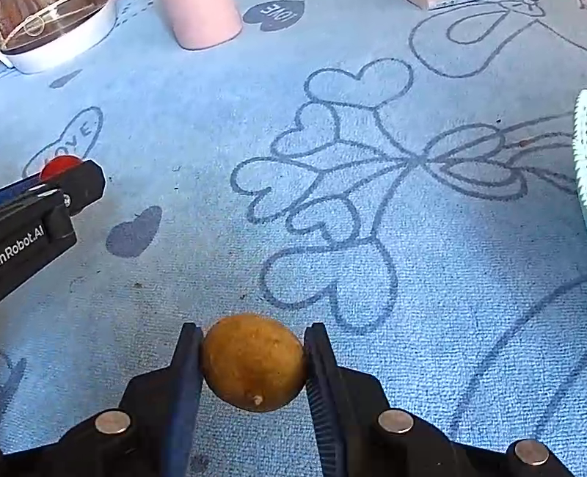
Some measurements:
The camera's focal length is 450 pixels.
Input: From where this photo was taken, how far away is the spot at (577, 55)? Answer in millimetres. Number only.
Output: 285
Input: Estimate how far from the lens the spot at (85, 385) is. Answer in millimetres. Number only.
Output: 176
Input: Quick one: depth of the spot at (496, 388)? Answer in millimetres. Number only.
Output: 152
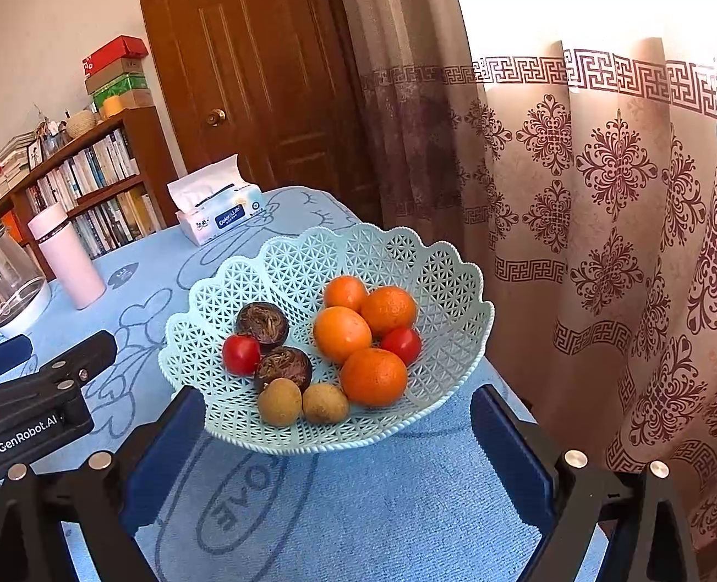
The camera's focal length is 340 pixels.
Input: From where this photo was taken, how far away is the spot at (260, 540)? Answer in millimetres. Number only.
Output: 131
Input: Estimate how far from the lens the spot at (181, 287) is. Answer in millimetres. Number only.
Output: 360
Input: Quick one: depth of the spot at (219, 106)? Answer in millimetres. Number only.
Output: 1105
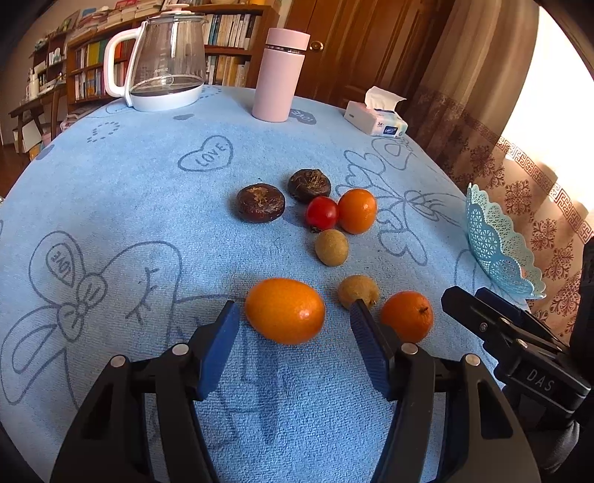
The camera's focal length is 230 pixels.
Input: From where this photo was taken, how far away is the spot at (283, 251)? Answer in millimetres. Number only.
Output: 170
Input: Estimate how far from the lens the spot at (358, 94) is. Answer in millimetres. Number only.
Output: 1063
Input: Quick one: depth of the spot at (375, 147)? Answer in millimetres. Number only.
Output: 363
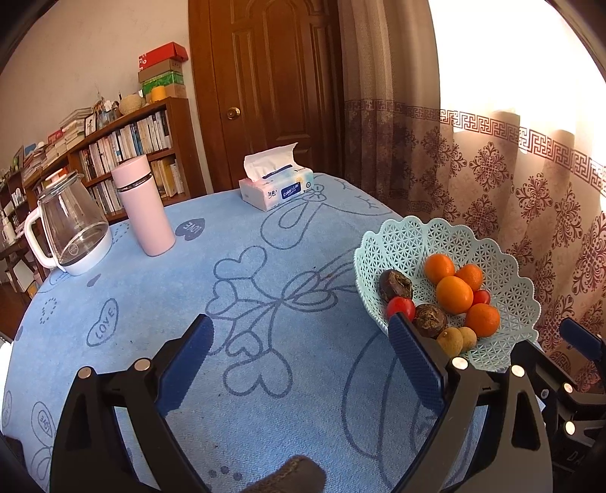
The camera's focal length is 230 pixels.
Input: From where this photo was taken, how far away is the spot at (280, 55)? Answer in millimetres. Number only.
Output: 901
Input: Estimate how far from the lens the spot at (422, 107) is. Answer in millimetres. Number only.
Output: 657
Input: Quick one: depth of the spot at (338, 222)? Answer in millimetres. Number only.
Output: 364
